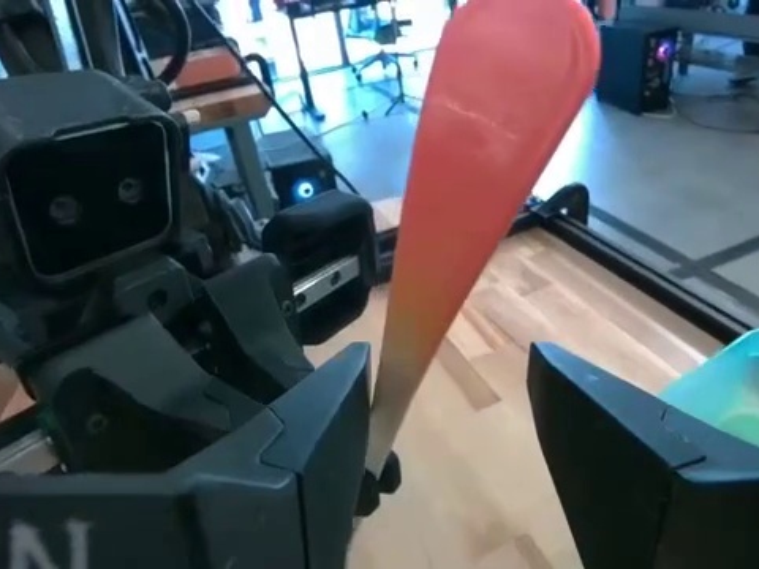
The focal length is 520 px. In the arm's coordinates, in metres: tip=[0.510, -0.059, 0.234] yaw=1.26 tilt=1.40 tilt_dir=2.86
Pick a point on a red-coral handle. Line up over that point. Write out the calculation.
Red-coral handle: at (481, 174)
Going straight down, the gripper lands: below the image
Gap right in the image ≈ 0.006 m
Gap up in the image ≈ -0.023 m, ignoring height (the point only appears above the landing spot because of the viewpoint)
Image right, in the arm's axes = (cos(yaw), sin(yaw)) = (cos(1.26), sin(1.26)) = (0.306, 0.952)
Image up, in the arm's axes = (-sin(yaw), cos(yaw)) = (-0.952, 0.306)
Move = gap right × image right + gap up × image up = 0.006 × (0.306, 0.952) + (-0.023) × (-0.952, 0.306) = (0.024, -0.001) m
New position = tip + move = (0.510, -0.059) + (0.024, -0.001) = (0.534, -0.060) m
Distance to move = √(0.024² + (-0.001)²) = 0.024 m
Lined up before the move (within 0.02 m)? 0.024 ≥ 0.02, so no
